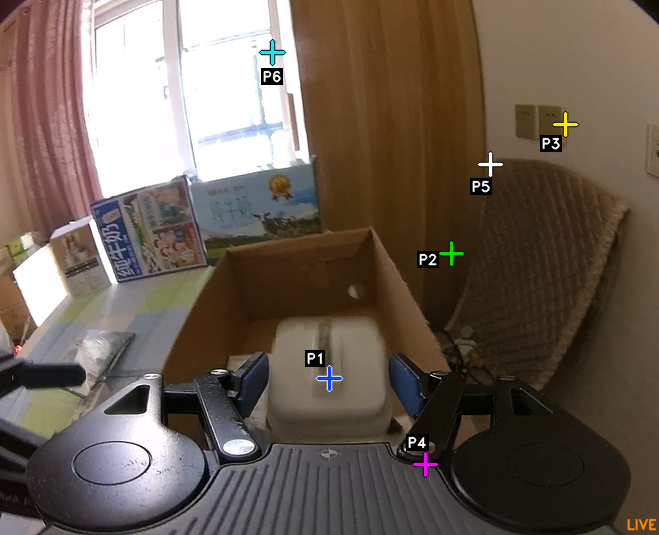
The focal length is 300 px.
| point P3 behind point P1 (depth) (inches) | 11.6 |
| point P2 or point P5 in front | point P5 |
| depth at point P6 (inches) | 48.4 |
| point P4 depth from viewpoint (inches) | 2.0 |
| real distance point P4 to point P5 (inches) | 34.3 |
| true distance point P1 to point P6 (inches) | 65.6 |
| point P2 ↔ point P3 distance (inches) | 20.2 |
